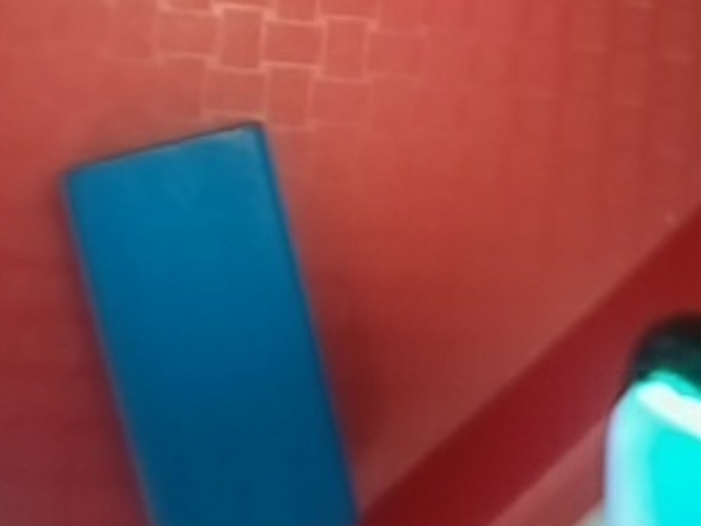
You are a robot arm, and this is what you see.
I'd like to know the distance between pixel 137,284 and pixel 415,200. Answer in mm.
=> 48 millimeters
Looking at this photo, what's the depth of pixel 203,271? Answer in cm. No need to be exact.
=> 13 centimeters
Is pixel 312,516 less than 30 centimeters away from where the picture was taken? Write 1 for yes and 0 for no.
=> 1
